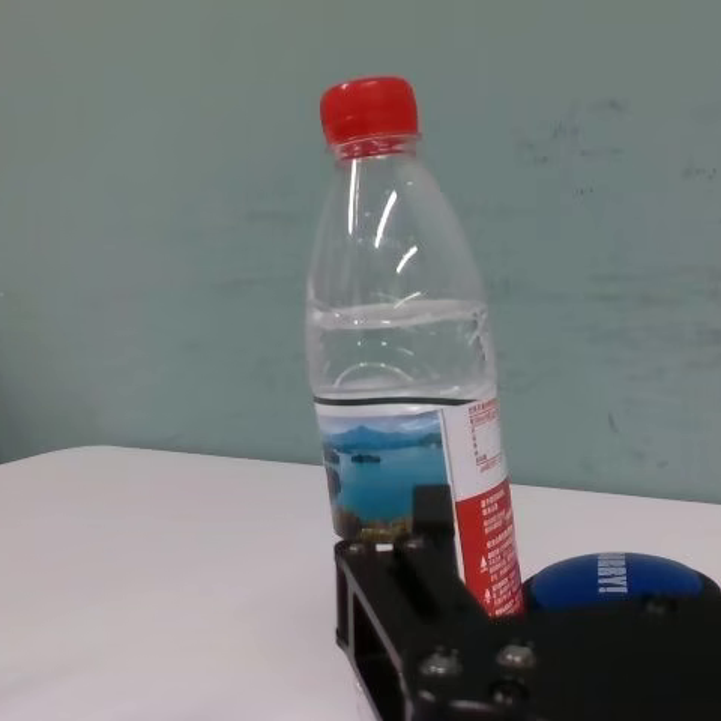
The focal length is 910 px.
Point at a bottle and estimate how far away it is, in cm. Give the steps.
Position in the image: (400, 356)
Opposite edges: (306, 360), (490, 339)
Size in the image = sqrt((490 - 306)^2 + (360 - 339)^2) = 185 px
Real size ≈ 6.1 cm
Depth = focal length * real size / size in the image = 910 * 6.1 / 185 = 30.0 cm
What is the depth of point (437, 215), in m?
0.30
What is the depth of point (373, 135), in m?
0.29
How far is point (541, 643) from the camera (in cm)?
11.3
